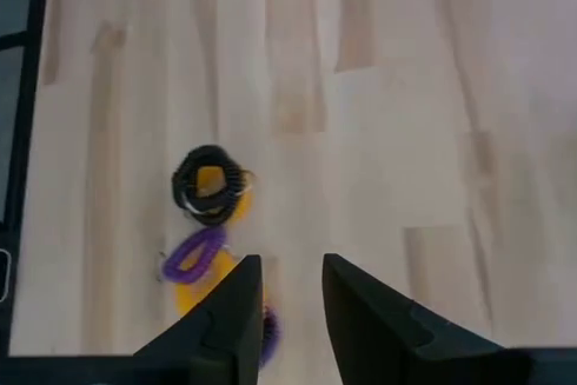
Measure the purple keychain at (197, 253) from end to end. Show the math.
True size ≈ 5.4 cm
Edges: (171, 280), (222, 229)
Size in pixels = √((222 − 171)² + (280 − 229)²) = 72 px
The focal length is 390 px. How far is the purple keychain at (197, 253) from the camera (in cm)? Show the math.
Distance = focal length × true size / size in pixels = 390 × 5.4 / 72 = 29.2 cm
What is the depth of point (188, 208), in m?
0.274
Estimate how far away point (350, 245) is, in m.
0.269
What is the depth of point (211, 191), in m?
0.300
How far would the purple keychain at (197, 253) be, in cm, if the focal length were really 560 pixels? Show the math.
Distance = focal length × true size / size in pixels = 560 × 5.4 / 72 = 42.0 cm
